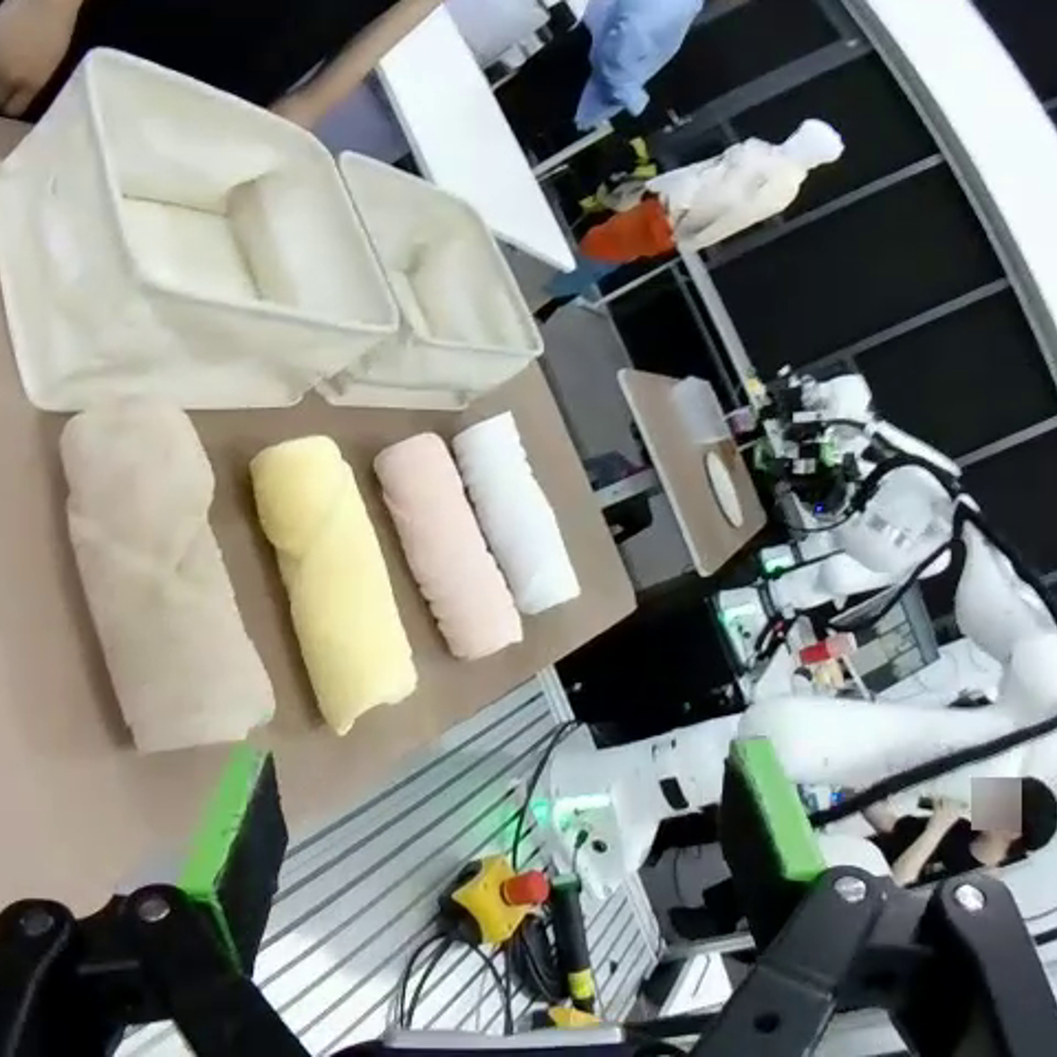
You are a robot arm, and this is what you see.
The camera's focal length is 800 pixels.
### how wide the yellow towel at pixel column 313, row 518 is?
Looks like 7.6 centimetres.

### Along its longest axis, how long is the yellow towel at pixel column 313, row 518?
Roughly 20.5 centimetres.

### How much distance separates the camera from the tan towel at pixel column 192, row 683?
Approximately 40.8 centimetres.

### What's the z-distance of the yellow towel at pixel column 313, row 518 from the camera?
It's 57.2 centimetres away.

